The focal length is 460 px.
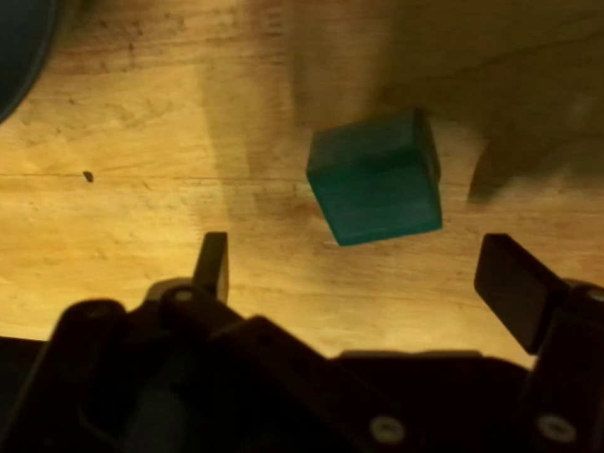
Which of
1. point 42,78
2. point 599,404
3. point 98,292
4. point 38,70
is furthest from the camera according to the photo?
point 98,292

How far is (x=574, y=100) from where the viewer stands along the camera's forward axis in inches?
6.26

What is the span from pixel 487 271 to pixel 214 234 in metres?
0.092

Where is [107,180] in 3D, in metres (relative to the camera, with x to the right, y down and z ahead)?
(-0.091, -0.021, 0.210)

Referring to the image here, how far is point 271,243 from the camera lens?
0.730ft

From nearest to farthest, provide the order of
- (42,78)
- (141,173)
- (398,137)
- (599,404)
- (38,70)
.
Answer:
(599,404) < (38,70) < (398,137) < (42,78) < (141,173)

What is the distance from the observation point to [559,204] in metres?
0.186

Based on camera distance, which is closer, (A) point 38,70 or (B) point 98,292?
(A) point 38,70

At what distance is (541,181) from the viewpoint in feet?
0.592

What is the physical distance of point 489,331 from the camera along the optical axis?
24.2cm

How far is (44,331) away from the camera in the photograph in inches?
12.13

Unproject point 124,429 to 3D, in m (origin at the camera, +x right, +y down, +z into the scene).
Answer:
(-0.038, 0.043, 0.096)

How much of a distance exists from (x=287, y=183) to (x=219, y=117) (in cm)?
4.0

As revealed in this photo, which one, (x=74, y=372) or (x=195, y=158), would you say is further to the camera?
(x=195, y=158)

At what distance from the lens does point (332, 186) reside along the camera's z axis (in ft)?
0.504

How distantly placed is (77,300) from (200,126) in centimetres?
16.0

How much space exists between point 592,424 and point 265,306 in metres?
0.196

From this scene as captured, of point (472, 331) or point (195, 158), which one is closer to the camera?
point (195, 158)

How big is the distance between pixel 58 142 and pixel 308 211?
0.115 m

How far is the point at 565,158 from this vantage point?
17.3 cm

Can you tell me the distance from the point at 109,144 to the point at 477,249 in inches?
6.57

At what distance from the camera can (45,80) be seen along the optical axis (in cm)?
17.9

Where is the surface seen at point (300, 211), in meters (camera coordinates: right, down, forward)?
(-0.001, -0.007, 0.207)
